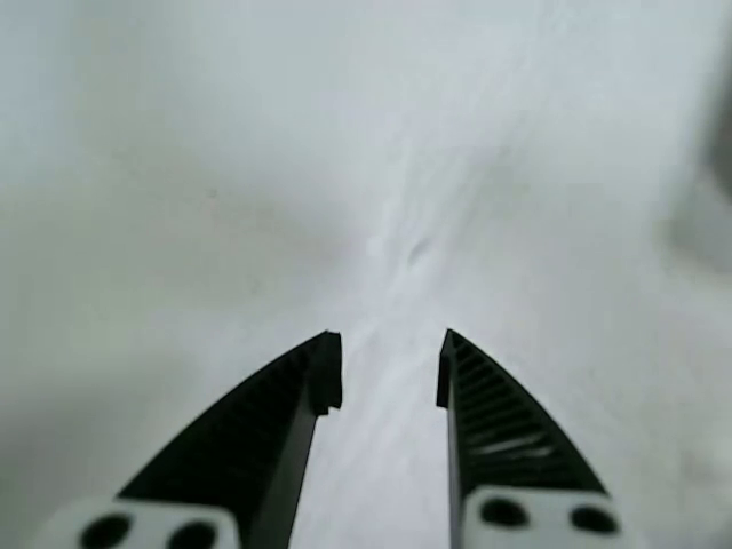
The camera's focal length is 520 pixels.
The estimated depth of the spot at pixel x=381, y=464 from the camera is 17.1 cm.
The camera sees the spot at pixel x=366, y=279 at a depth of 18.2 cm.
In camera coordinates, the spot at pixel x=331, y=475 has a depth of 17.0 cm.
